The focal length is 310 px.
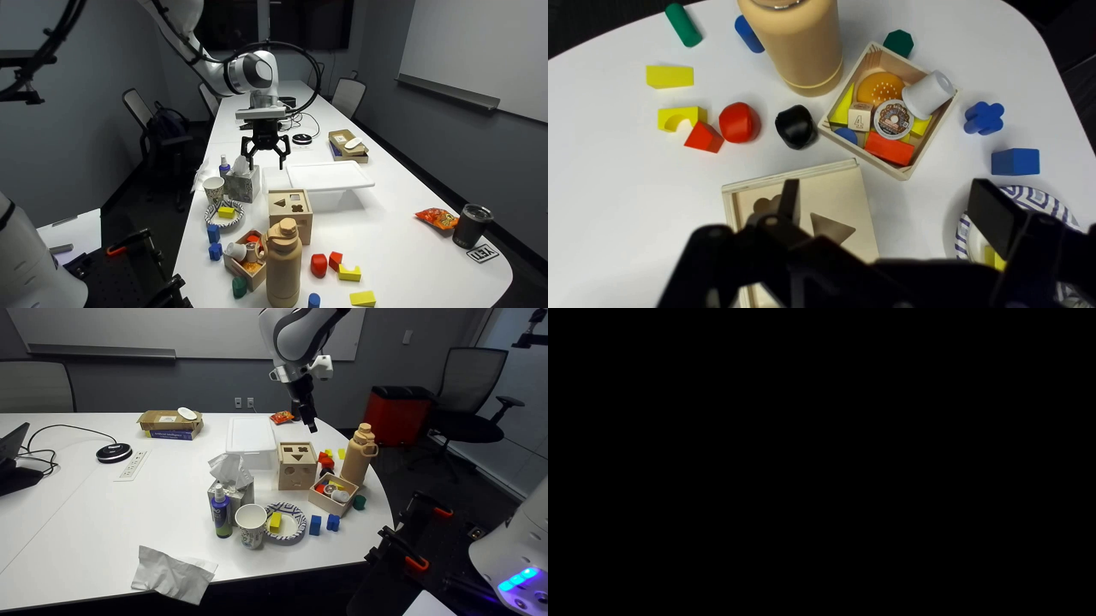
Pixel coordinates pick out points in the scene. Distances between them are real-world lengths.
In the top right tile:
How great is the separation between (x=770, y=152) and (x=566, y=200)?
0.330m

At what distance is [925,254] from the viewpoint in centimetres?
43.6

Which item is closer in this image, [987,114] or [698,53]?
[987,114]

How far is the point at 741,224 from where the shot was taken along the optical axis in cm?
32.7

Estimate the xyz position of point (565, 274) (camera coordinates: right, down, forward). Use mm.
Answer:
(-395, 182, 480)

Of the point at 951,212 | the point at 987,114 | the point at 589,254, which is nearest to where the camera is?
the point at 987,114

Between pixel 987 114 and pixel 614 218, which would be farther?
pixel 614 218

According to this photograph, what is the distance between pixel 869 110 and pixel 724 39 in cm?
26.0

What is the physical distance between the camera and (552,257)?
1.589ft

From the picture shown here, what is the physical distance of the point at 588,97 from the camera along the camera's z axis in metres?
0.503

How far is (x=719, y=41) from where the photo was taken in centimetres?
49.2

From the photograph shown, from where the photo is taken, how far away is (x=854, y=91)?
457mm

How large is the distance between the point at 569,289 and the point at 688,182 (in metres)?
0.243

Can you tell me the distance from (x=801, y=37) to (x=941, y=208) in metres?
0.302

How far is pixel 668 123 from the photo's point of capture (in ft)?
1.508

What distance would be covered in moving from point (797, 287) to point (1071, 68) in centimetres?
144.0

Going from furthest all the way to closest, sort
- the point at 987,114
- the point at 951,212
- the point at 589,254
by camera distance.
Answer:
1. the point at 589,254
2. the point at 951,212
3. the point at 987,114

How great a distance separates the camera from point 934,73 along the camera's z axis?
369 mm

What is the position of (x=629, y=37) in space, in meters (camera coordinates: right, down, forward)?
(-0.314, -0.190, 0.506)

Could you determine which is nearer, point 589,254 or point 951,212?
point 951,212

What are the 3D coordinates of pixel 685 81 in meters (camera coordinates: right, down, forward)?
(-0.215, -0.114, 0.485)

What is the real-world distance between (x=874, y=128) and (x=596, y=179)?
0.433m

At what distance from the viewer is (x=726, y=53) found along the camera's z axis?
48.9 cm
